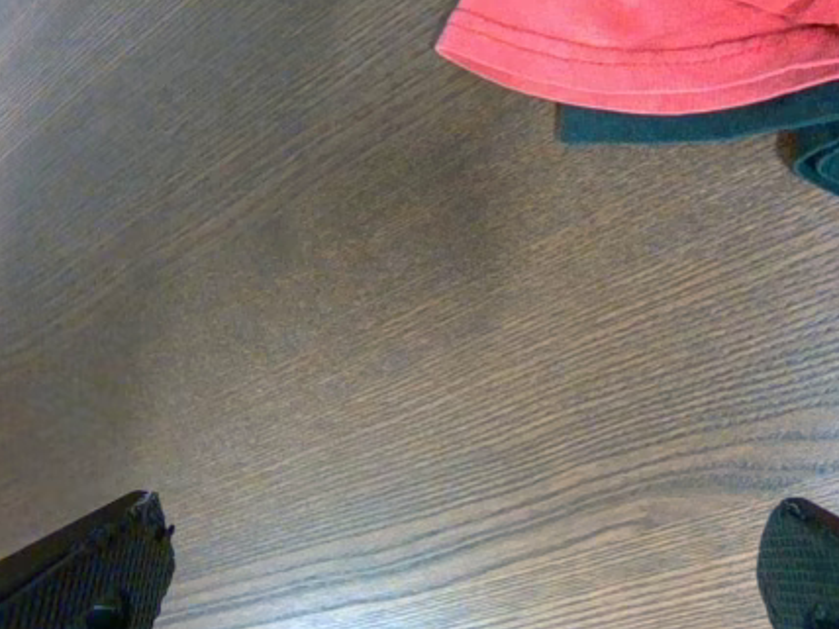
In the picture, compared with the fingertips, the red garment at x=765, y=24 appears higher.
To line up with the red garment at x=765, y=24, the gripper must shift right.
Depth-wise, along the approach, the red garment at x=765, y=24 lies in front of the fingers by 0.141 m.
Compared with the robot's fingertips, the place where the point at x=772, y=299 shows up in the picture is higher.
